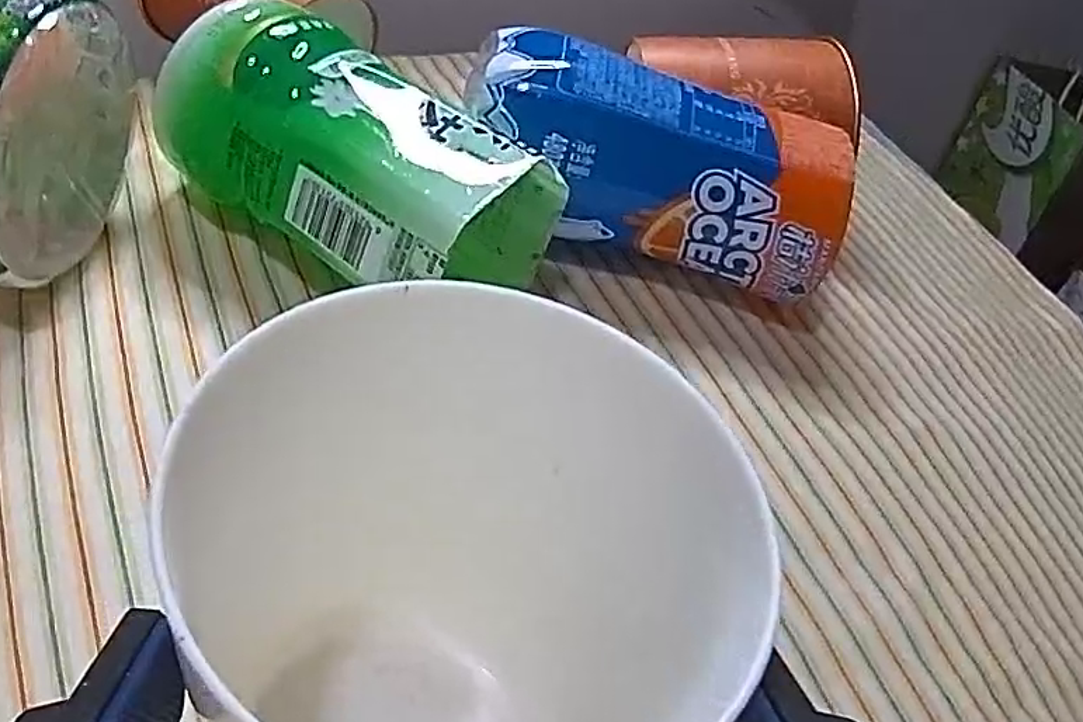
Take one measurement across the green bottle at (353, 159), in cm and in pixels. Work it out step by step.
Real size ≈ 5.4 cm
Endpoints: (300, 249), (402, 78)
Apparent size = √((402 − 300)² + (249 − 78)²) = 199 px
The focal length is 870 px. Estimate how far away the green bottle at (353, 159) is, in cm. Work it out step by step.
Distance = focal length × real size ÷ apparent size = 870 × 5.4 ÷ 199 = 23.6 cm
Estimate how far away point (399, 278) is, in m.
0.214
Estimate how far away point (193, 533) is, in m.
0.107
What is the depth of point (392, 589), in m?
0.154
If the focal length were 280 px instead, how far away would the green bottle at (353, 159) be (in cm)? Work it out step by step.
Distance = focal length × real size ÷ apparent size = 280 × 5.4 ÷ 199 = 7.6 cm
